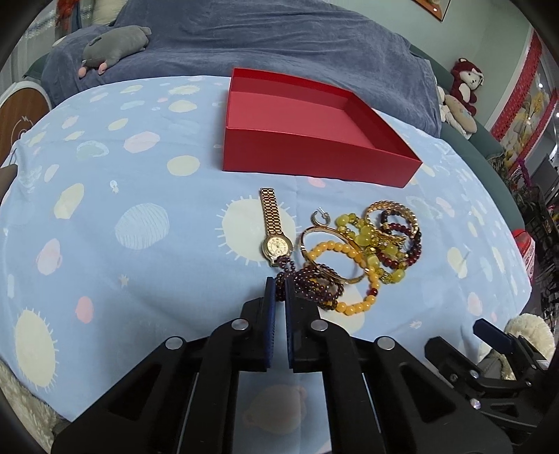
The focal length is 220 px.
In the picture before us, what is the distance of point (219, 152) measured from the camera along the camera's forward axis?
217 mm

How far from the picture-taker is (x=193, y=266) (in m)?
0.139

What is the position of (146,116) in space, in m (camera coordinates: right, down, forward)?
(-0.195, -0.162, 0.240)

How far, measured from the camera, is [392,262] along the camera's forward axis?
17.7cm

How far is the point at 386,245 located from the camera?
178 mm

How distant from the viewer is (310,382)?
0.357 ft

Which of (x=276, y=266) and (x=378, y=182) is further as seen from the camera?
(x=378, y=182)

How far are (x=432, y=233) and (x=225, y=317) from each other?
0.255 metres

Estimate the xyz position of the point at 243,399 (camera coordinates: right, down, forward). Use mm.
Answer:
(-21, 101, 94)

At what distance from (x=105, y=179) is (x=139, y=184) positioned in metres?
0.046

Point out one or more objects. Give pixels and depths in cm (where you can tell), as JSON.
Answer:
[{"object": "dark purple bead bracelet", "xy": [313, 286]}, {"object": "empty red box", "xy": [313, 129], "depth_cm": 30.1}, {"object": "dark blue blanket", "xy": [279, 41]}, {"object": "grey plush toy", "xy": [115, 44]}, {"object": "gold watch", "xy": [273, 230], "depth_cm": 17.1}, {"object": "orange bead bracelet", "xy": [341, 249]}]

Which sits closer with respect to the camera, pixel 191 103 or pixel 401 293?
pixel 401 293

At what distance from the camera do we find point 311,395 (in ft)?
0.338

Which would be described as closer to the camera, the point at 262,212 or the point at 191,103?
the point at 262,212

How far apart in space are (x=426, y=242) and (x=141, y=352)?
0.288m

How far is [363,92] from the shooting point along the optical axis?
0.827 meters

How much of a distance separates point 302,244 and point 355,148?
112mm

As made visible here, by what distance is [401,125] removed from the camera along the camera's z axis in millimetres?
482
